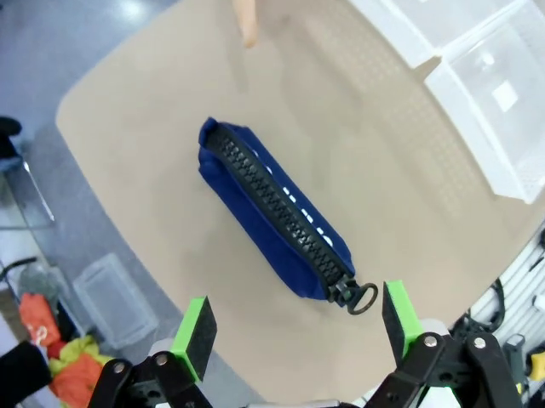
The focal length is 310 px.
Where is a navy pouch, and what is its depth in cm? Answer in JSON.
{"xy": [300, 244], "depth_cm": 26.6}
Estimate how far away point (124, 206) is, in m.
0.36
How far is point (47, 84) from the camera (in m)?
1.21
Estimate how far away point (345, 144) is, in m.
0.36
